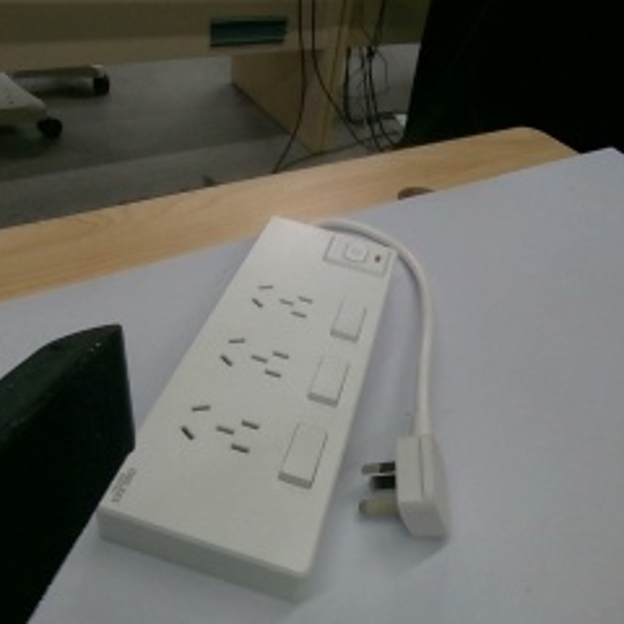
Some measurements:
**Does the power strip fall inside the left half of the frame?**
Yes

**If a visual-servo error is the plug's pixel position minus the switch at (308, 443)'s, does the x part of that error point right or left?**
Right

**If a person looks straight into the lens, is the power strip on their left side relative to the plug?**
No

